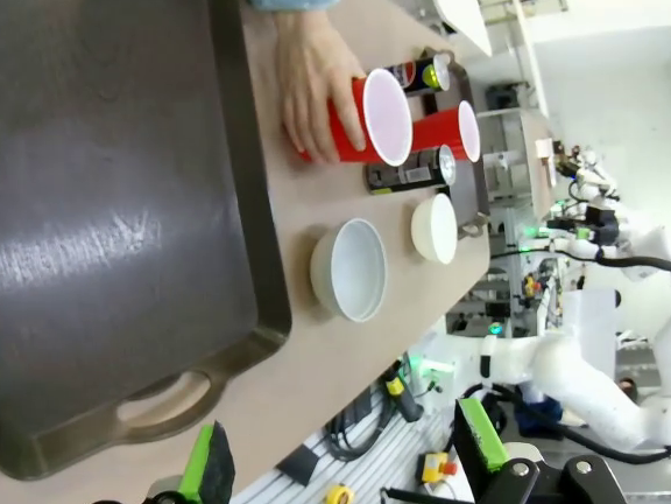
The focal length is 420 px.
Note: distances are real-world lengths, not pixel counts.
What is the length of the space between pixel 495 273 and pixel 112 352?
2.681 m

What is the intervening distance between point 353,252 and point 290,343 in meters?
0.133

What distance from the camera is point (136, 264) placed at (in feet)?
0.969

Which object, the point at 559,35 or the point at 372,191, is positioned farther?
the point at 559,35

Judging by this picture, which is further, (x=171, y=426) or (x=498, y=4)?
(x=498, y=4)

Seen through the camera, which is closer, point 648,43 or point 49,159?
point 49,159

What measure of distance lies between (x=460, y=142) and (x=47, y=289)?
543mm

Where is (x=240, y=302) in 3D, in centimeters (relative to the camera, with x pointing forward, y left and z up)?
(38.3, 8.8, -4.7)

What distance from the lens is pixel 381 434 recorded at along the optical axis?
89.4 centimetres

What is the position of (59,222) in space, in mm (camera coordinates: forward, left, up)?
(243, 185, 21)

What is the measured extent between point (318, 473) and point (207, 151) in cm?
60.9

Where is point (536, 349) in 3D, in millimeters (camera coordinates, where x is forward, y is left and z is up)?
(860, -453, -215)

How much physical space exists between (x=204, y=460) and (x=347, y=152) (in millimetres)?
348

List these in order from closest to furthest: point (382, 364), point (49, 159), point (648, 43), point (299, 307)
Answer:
point (49, 159) → point (299, 307) → point (382, 364) → point (648, 43)

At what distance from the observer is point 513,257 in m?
2.505

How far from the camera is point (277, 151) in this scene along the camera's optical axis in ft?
1.403

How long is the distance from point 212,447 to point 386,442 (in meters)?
0.902

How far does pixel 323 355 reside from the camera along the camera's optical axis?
478 millimetres

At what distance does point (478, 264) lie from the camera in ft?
3.205

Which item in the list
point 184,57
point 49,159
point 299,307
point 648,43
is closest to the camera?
point 49,159

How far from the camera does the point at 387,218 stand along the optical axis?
611mm

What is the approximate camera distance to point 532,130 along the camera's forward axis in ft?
7.154

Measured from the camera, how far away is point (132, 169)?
0.292 meters
